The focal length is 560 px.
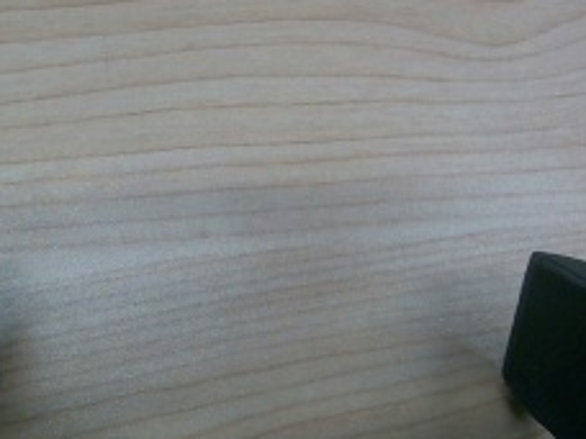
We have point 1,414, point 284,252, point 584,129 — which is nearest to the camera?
point 1,414

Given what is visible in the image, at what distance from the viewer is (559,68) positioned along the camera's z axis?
142mm

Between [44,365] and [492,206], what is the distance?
0.09m

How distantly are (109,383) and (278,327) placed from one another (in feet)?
0.10

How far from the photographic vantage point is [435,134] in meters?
0.13

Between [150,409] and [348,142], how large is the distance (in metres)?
0.07

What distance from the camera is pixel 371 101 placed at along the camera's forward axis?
13.0 centimetres

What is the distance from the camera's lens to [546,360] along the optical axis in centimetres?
8.3

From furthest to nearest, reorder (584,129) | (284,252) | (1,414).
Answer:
(584,129) → (284,252) → (1,414)

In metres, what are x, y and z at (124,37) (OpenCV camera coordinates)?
(-0.040, -0.043, 0.129)

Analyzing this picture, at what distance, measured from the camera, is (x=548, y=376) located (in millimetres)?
83

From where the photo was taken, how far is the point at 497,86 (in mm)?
137

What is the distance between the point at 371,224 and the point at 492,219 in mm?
24

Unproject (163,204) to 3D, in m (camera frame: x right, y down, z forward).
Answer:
(-0.026, -0.003, 0.109)

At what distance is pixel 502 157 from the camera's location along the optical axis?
0.13 meters

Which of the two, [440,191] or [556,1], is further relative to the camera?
[556,1]

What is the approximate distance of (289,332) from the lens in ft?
0.33

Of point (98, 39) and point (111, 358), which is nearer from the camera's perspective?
point (111, 358)

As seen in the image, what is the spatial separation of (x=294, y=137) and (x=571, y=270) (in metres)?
0.06

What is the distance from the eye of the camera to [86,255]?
10.1 cm

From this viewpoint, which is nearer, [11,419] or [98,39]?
[11,419]

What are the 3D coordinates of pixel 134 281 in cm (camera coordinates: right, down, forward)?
(-2.9, 1.1, 10.0)
